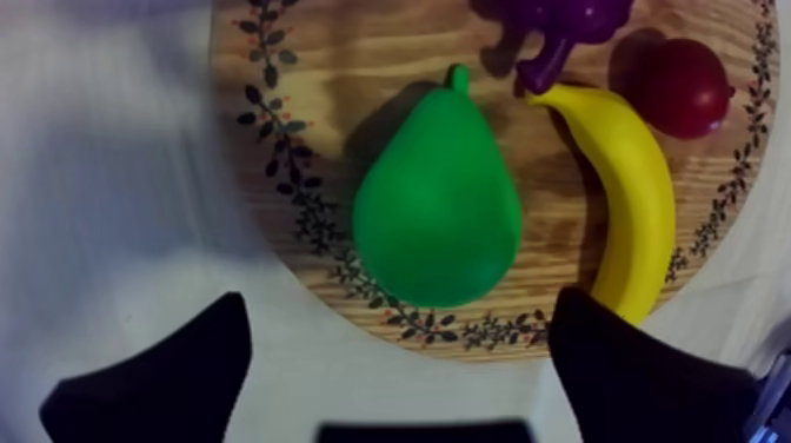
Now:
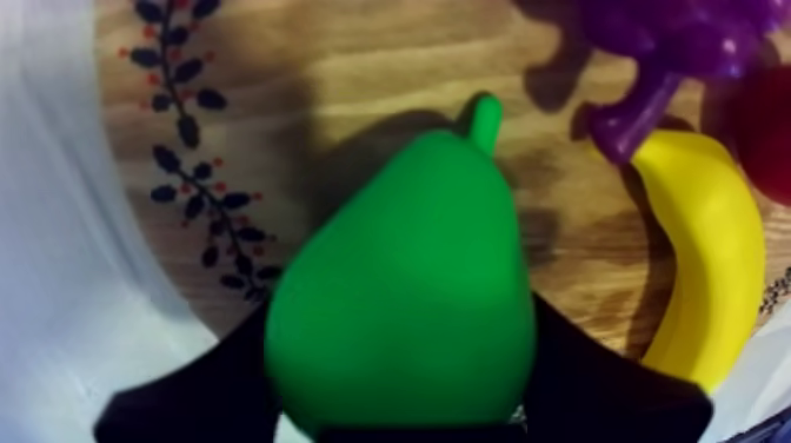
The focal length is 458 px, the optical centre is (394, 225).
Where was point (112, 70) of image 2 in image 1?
[226, 32]
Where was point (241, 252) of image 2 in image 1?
[294, 165]
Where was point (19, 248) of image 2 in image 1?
[114, 162]
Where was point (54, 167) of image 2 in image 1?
[162, 99]
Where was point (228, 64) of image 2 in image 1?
[302, 37]
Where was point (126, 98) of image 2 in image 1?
[233, 51]
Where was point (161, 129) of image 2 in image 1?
[253, 73]
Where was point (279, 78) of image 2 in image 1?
[332, 47]
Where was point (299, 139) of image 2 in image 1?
[341, 86]
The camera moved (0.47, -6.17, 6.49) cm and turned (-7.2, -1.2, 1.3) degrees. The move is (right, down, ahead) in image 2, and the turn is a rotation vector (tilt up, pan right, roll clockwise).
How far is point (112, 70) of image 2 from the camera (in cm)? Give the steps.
Match in image 1: (226, 32)
Lens distortion: too large to triangulate
Depth ≈ 10.5 cm
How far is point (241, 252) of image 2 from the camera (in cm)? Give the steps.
Match in image 1: (294, 165)
Lens distortion: small
Corrected for the turn = (294, 165) rotated by (7.2, 1.2, -1.3) degrees = (300, 108)
Disparity in y = 108 - 252 = -144 px
Pixels from centre = 108 - 225 = -117 px
Depth = (focal length * move down - pixels from centre * move ahead) / disparity = (458 * (-6.17) - (-117) * 6.49) / (-144) = (-2825.86 - (-759.33)) / (-144) = -2066.53 / (-144) = 14.4 cm
